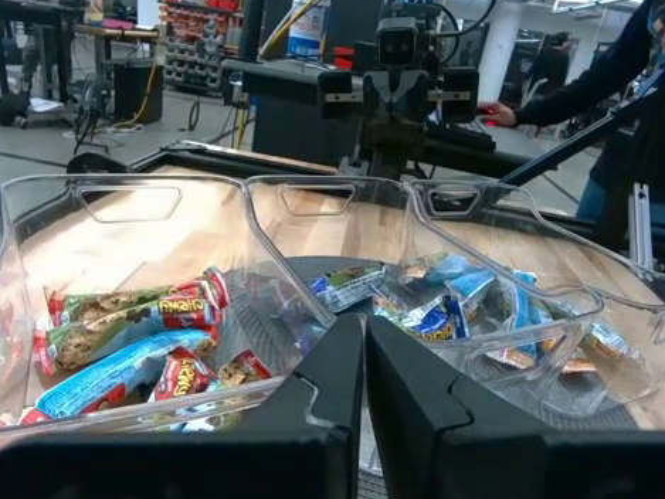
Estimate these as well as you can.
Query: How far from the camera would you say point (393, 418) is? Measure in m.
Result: That's 0.078 metres.
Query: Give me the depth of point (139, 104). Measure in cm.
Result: Its depth is about 317.2 centimetres.
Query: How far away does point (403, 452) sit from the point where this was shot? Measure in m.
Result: Looks like 0.073 metres.
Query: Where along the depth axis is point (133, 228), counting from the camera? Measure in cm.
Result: About 39.9 centimetres from the camera.
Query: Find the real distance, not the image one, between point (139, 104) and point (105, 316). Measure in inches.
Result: roughly 130.2 inches
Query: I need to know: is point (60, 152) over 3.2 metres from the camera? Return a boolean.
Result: false
